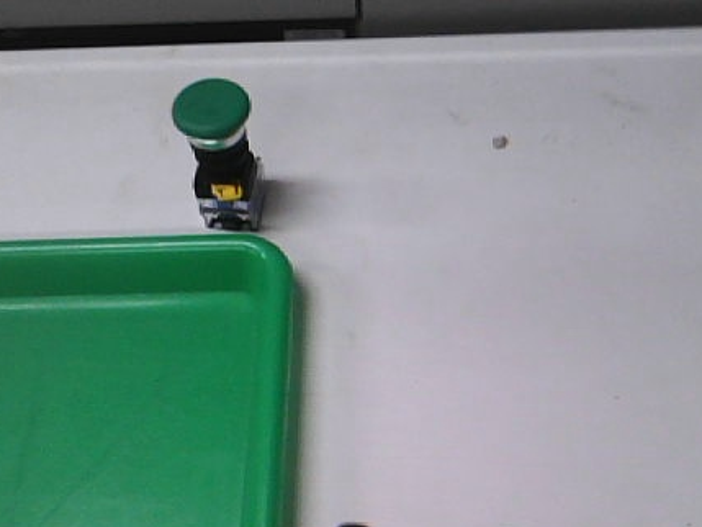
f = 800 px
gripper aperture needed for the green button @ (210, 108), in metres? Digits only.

0.037

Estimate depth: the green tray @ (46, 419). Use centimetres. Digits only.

40.2

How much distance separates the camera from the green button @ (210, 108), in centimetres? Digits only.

39.2

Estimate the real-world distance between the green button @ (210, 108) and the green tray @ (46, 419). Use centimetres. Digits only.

17.4

